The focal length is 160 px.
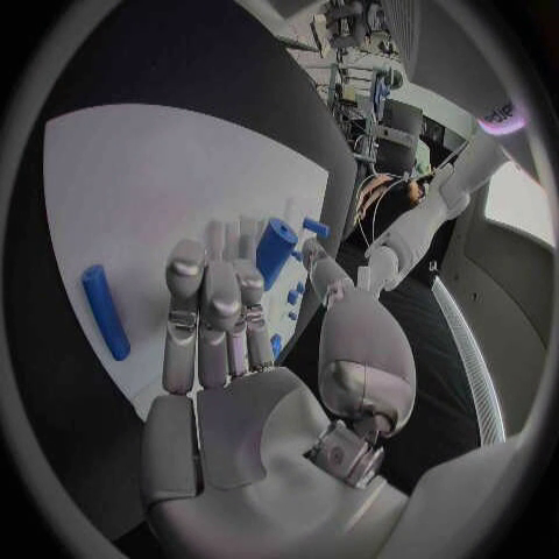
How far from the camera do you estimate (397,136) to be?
71.9 cm

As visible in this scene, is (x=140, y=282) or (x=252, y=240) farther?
(x=252, y=240)

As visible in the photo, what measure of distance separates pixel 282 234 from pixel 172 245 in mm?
98

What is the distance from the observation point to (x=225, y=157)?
0.110 metres

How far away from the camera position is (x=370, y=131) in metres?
0.821

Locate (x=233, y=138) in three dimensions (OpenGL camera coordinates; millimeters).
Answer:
(-35, 93, -109)

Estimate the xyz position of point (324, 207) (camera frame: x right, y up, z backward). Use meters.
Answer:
(0.114, 0.132, -0.346)

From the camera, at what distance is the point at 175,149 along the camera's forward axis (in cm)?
7.7

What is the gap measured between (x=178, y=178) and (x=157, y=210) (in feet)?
0.072

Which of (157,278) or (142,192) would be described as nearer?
(142,192)

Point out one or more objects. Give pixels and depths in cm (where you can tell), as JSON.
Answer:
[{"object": "long blue rod", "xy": [106, 312]}, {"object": "short blue cylinder", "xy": [276, 250], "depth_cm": 15.5}]

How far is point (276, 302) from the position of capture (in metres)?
0.281

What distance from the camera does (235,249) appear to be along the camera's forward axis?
15.5 centimetres

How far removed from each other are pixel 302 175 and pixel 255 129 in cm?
10.9

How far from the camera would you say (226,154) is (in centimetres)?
11.0

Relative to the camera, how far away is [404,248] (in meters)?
0.333

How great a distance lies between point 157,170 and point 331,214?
0.421 metres

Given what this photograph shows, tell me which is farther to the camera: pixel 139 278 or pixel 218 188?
pixel 218 188
